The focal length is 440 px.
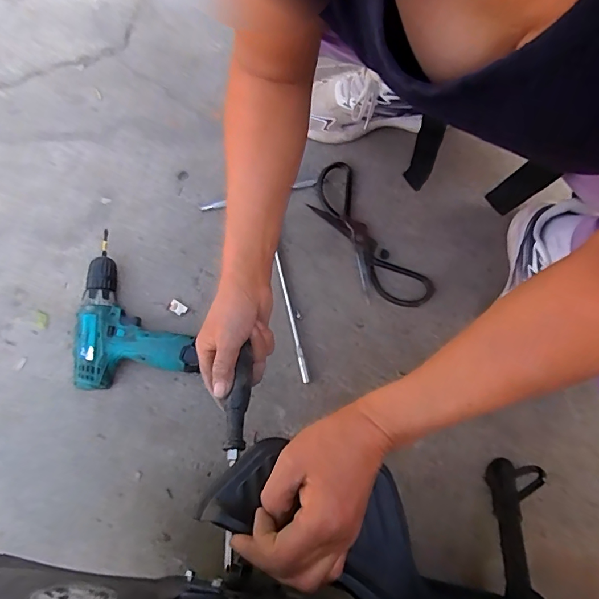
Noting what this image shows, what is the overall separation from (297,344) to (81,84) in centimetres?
55.0

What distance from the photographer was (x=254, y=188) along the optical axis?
440mm

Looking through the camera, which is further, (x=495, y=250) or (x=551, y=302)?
(x=495, y=250)

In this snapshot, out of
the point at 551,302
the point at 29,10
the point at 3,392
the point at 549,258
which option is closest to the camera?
the point at 551,302

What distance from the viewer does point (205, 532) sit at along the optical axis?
22.18 inches

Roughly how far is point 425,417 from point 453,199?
1.450 feet

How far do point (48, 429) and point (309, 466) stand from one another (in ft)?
1.546

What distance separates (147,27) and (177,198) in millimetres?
323

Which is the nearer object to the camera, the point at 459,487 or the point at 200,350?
the point at 200,350

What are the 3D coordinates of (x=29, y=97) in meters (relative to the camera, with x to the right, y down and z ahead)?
(-0.434, -0.324, 0.699)

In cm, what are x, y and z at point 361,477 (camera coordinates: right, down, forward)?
(4.3, 12.3, 30.2)

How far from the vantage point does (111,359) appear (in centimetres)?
58.4

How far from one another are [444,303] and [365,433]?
1.143ft

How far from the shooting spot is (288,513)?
1.000ft

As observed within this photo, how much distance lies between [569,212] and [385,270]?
0.769ft

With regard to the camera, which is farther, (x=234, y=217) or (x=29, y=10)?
(x=29, y=10)

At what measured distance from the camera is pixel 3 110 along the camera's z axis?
69.5 cm

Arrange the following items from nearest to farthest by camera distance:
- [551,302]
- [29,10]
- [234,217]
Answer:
[551,302] → [234,217] → [29,10]

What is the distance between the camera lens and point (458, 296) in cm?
61.2

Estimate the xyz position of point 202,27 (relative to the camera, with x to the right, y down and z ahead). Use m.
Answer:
(-0.161, -0.455, 0.728)

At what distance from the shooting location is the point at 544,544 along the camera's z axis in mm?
549

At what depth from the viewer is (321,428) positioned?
310 mm

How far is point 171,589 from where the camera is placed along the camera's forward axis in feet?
1.092
